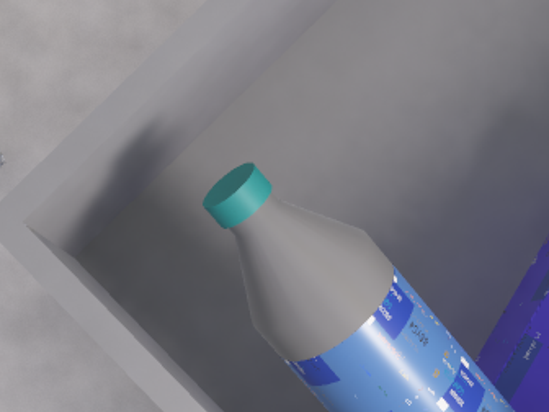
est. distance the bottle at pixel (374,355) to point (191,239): 22.3 cm
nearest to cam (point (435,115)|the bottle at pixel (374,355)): the bottle at pixel (374,355)
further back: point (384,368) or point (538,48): point (538,48)
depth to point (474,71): 84.2 cm
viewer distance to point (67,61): 83.7 cm
